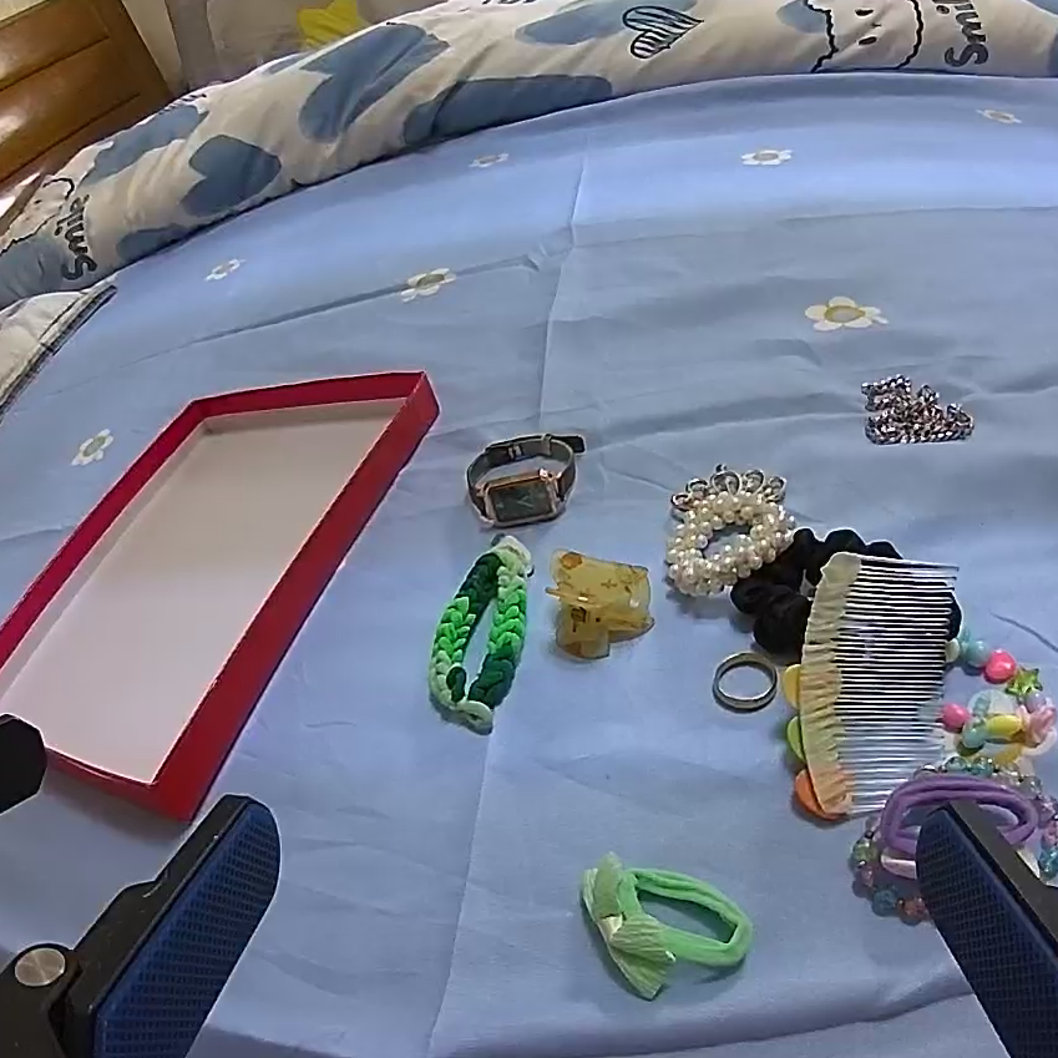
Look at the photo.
If the picture were mirrored horizontally, on which side of the black scrunchie would the watch show up, left or right? Answer: Right.
Seen from the camera, which direction should I sweep my arm to get from the comb over to the watch: right or left? Answer: Left.
